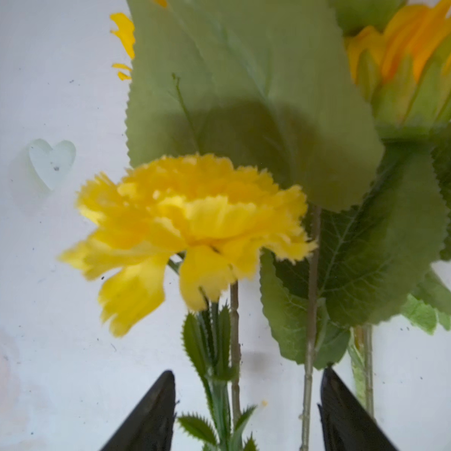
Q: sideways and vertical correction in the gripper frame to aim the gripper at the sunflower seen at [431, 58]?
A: 6.3 centimeters to the right, then 10.0 centimeters up.
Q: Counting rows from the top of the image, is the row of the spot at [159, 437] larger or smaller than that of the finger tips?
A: Larger.
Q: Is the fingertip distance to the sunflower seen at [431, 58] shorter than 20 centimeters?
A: Yes.
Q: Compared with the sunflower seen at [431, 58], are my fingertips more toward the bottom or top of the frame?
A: Bottom.
